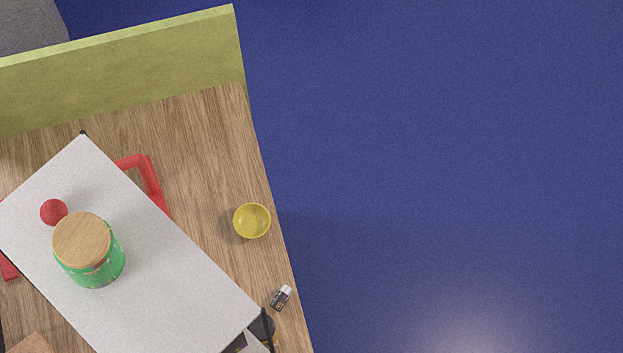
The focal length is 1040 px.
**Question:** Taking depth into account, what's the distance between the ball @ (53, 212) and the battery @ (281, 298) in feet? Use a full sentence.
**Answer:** The segment joining the ball @ (53, 212) and the battery @ (281, 298) has a length of 2.2 feet.

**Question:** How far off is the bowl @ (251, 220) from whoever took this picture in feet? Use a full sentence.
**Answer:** The bowl @ (251, 220) sits 7.0 feet from the camera.

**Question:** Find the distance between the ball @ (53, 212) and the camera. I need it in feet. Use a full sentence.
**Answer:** Relative to the camera, the ball @ (53, 212) sits at a depth of 4.8 feet.

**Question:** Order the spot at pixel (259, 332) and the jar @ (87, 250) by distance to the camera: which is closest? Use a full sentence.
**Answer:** Of the spot at pixel (259, 332) and the jar @ (87, 250), the camera is closer to the jar @ (87, 250).

